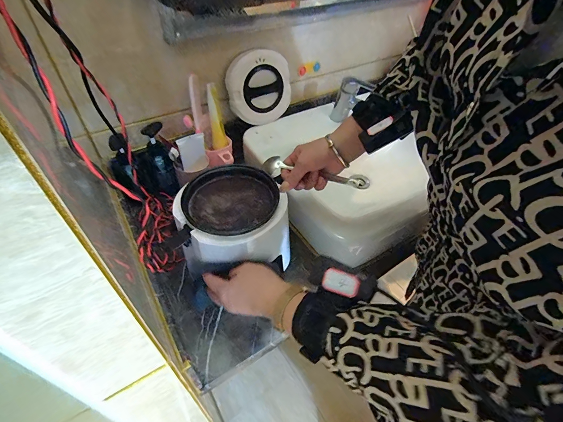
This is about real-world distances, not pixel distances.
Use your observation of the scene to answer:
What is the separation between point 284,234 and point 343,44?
24.44 inches

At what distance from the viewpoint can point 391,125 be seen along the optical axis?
425 millimetres

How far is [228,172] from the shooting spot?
0.541 metres

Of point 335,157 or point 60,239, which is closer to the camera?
point 60,239

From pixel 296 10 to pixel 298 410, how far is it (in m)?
1.206

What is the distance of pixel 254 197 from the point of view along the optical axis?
51.0 cm

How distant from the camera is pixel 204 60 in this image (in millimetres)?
664

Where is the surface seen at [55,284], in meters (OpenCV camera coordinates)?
(-0.138, 0.045, 0.185)

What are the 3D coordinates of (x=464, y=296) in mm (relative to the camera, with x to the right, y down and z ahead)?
(235, 110, 389)

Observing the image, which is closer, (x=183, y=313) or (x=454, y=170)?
(x=454, y=170)

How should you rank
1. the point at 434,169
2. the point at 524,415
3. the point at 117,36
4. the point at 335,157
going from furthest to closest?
the point at 117,36 > the point at 335,157 > the point at 434,169 > the point at 524,415

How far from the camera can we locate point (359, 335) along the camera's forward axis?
284 mm

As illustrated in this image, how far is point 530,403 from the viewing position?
0.169 metres

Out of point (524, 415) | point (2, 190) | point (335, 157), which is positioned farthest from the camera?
point (335, 157)

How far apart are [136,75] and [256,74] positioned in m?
0.259

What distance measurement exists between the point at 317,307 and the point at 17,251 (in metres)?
0.258

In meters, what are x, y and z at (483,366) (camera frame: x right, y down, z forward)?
(0.148, 0.115, 0.223)

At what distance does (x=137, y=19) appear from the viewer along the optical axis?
0.582 meters

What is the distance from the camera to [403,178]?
77.4 cm

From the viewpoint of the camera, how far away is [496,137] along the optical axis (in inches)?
8.09

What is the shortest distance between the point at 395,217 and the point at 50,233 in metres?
0.565

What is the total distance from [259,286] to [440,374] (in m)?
0.207
